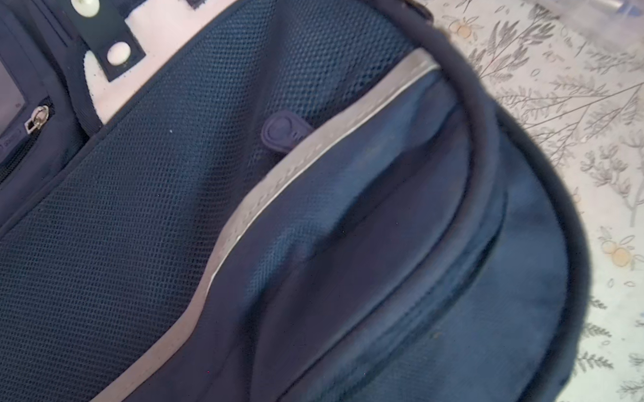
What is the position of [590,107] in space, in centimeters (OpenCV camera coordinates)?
(19.8, -6.4, 29.7)

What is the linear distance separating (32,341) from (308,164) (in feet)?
0.495

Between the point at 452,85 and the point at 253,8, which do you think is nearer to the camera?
the point at 452,85

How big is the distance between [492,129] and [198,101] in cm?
11.3

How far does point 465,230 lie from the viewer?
8.1cm

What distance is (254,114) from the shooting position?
12.6 centimetres

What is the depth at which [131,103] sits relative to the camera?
5.80 inches

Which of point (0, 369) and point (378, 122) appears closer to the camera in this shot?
point (378, 122)

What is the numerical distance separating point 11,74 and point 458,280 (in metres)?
0.265

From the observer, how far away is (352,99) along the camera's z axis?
11.2cm

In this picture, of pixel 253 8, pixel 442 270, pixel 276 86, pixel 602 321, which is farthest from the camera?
pixel 602 321

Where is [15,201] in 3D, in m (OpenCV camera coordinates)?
(-0.179, -0.001, 0.164)

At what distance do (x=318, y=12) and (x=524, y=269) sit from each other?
10.2 centimetres

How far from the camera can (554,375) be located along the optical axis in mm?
87

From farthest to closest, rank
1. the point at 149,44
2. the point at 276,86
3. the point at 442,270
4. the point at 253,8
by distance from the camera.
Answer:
the point at 149,44 > the point at 253,8 > the point at 276,86 > the point at 442,270

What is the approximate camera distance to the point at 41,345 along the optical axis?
0.126 m

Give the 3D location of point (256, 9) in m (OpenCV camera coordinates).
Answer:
(-0.030, -0.077, 0.145)

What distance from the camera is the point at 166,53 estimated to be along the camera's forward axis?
0.168 meters

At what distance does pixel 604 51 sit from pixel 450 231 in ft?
1.024

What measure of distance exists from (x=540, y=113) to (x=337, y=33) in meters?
0.234

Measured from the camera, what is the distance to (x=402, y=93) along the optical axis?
0.101 meters

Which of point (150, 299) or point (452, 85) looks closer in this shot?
point (452, 85)

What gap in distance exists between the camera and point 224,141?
13.6 centimetres
